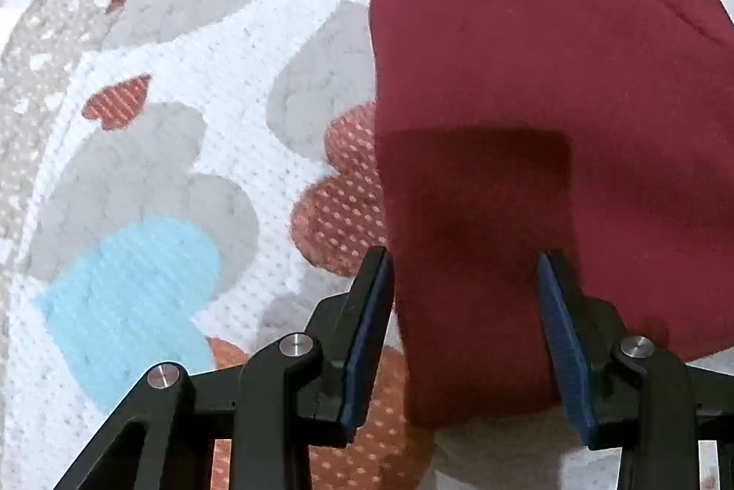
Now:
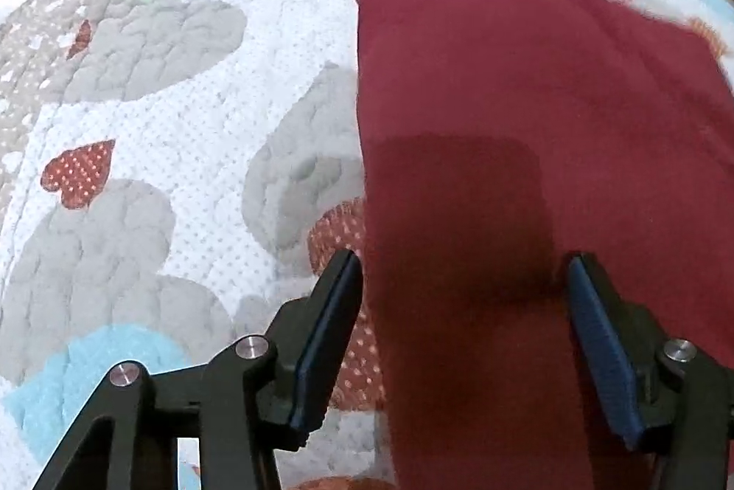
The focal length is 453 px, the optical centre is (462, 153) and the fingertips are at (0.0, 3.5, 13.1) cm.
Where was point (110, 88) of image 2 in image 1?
[145, 35]
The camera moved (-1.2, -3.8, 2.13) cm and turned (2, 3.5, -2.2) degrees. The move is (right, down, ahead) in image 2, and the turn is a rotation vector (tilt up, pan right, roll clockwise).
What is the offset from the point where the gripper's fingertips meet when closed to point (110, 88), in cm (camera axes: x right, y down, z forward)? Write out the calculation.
Match in image 1: (145, 35)
Lens distortion: too large to triangulate
Estimated depth ≈ 19.3 cm
Right of the camera ≈ -19.5 cm
Down from the camera ≈ -3.6 cm
Offset = (right, down, depth) - fingertips = (-19.5, -3.6, 19.3) - (0.0, 3.5, 13.1) = (-19.5, -7.1, 6.2) cm
Would closing now pinch that exact spot? no
